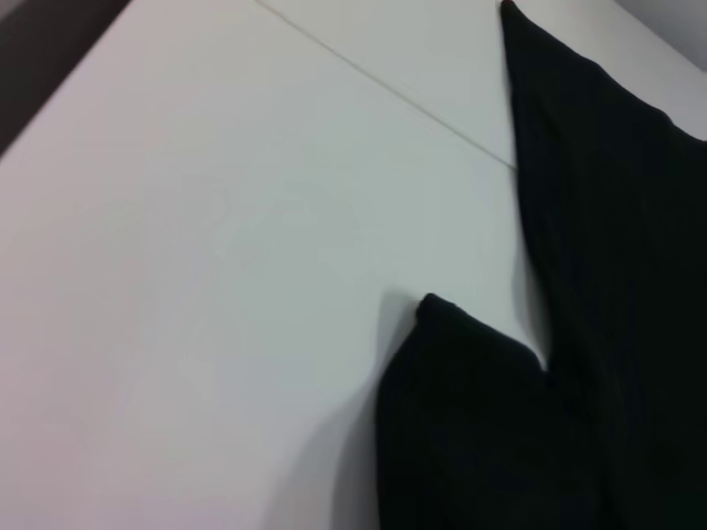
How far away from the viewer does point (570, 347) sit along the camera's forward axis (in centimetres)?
35.5

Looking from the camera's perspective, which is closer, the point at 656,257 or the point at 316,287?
the point at 316,287

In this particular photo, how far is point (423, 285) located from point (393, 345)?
4.6cm

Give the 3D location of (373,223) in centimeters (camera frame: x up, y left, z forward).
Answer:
(2.2, -1.4, 33.0)

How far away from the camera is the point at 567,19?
0.720 metres

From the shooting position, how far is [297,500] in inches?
8.65

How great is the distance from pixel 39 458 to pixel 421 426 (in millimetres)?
138

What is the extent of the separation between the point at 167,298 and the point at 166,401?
40 millimetres

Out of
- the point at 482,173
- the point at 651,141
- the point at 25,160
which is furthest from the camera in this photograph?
the point at 651,141

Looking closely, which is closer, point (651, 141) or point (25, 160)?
point (25, 160)

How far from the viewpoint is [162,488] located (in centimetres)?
19.8

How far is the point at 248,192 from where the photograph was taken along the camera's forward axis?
294mm

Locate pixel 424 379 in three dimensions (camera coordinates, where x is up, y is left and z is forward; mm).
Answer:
(-46, -33, 281)

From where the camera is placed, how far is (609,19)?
0.822 m

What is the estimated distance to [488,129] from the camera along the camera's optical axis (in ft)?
1.519

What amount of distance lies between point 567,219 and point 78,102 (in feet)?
1.001

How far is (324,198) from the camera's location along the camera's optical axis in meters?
0.320

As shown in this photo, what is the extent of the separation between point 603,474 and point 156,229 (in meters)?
0.224

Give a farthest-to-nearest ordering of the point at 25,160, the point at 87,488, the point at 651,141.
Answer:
the point at 651,141 → the point at 25,160 → the point at 87,488

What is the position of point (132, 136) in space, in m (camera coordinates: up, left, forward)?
(0.054, 0.087, 0.275)

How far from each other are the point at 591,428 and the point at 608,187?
238 millimetres

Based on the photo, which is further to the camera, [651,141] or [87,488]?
[651,141]

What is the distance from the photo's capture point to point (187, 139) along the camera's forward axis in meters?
0.292
